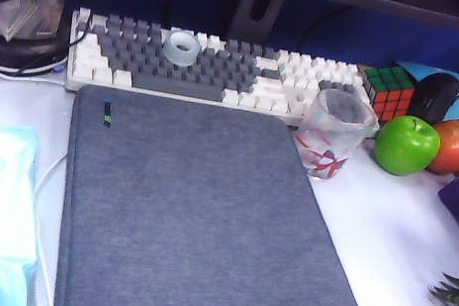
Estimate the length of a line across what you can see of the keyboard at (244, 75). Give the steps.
Physical size ≈ 43.2 cm
Opposite edges: (70, 48), (366, 94)
Apparent size = √((366 − 70)² + (94 − 48)²) = 300 px
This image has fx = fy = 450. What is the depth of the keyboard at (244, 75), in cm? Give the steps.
Depth = focal length × physical size ÷ apparent size = 450 × 43.2 ÷ 300 = 64.8 cm
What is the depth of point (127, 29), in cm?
60.0
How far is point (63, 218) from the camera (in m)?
0.402
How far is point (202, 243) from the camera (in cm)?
42.2
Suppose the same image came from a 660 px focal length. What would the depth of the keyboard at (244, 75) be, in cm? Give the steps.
Depth = focal length × physical size ÷ apparent size = 660 × 43.2 ÷ 300 = 95.0 cm
